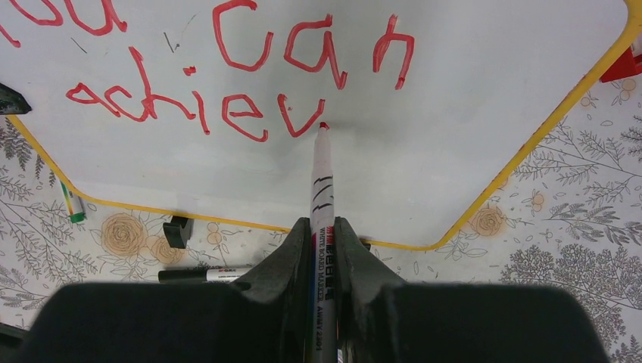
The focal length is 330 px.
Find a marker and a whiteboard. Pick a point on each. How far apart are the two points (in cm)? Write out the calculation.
Marker: at (322, 332), depth ≈ 9.7 cm
Whiteboard: at (433, 119), depth ≈ 16.6 cm
Gap across the image ≈ 9.6 cm
Depth gap = 16.6 − 9.7 = 6.9 cm
Distance = √(gap across the image² + depth gap²) = √(9.6² + 6.9²) = 11.8 cm
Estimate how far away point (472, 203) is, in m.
0.220
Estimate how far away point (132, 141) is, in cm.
20.0
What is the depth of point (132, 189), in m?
0.243
